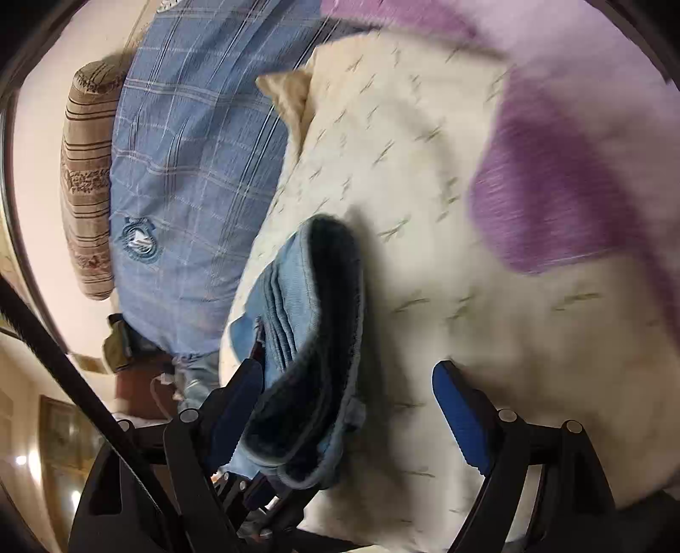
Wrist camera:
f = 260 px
Estimate the distance from the camera to pixel (421, 225). Give it in cm.

~14.6 centimeters

What's the spatial distance between pixel (169, 361) and pixel (273, 245) in cm?

~86.9 centimeters

Give me the depth of pixel (460, 495). Give it in cm.

~10.2 centimeters

What distance separates pixel (463, 118) from the camera in cm?

~11.6 centimeters

Need depth of pixel (480, 113) from the camera. Give it in cm.

~10.5 centimeters

Estimate the camera's range to pixel (188, 417). Give it in cm.

~6.6 centimeters

